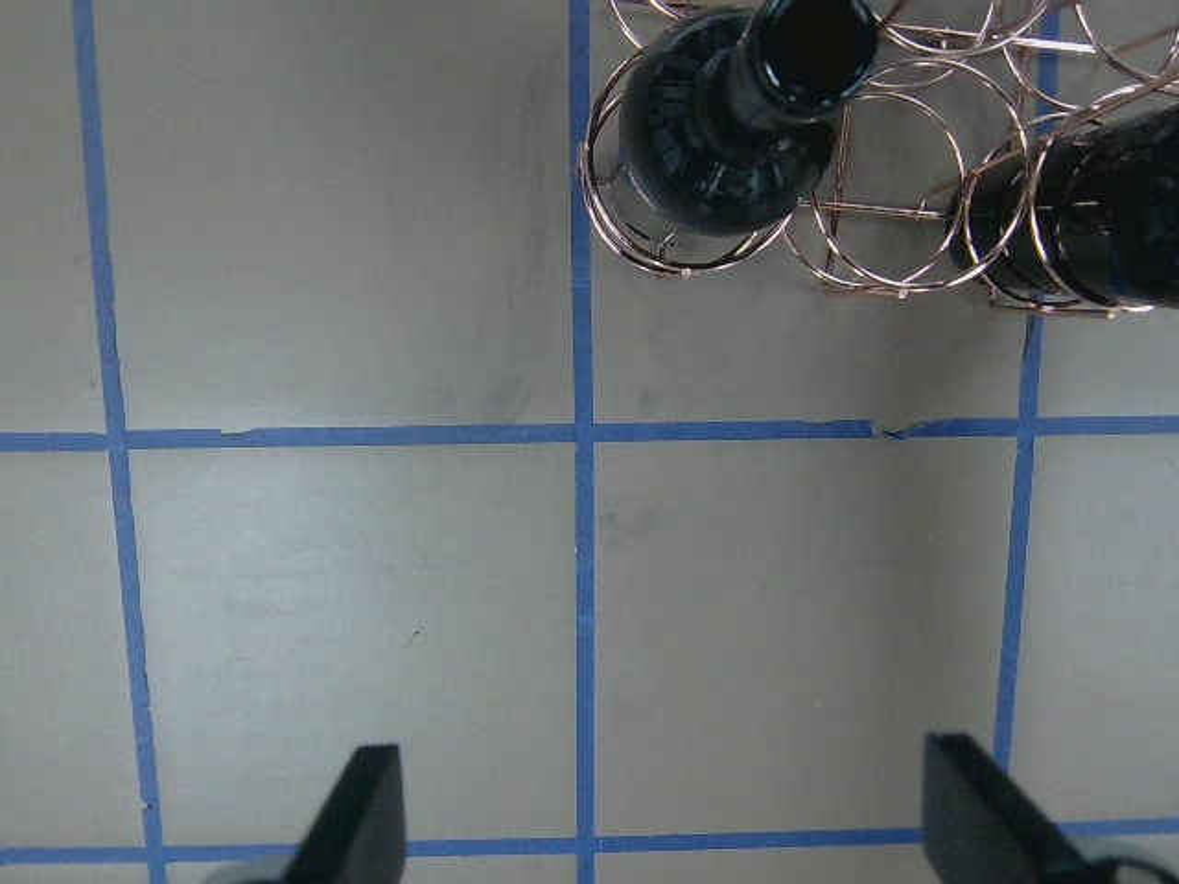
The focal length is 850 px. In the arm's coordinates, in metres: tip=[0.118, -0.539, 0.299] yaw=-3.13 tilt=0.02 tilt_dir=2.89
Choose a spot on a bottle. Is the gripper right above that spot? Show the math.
Bottle: at (726, 142)
Going straight down, the gripper lands at: (607, 496)
Error right in the picture: about 0.032 m
Error up in the picture: about 0.136 m
Picture right, in the arm's axes = (cos(yaw), sin(yaw)) = (cos(-3.13), sin(-3.13)) = (-1.000, -0.012)
Picture up, in the arm's axes = (-sin(yaw), cos(yaw)) = (0.012, -1.000)
Move = error right * picture right + error up * picture up = 0.032 * (-1.000, -0.012) + 0.136 * (0.012, -1.000) = (-0.030, -0.136) m
Goal = tip + move = (0.118, -0.539) + (-0.030, -0.136) = (0.088, -0.675) m
Length of the move = sqrt((-0.030)^2 + (-0.136)^2) = 0.139 m
Lined up (within 0.02 m)? 0.139 >= 0.02, so no
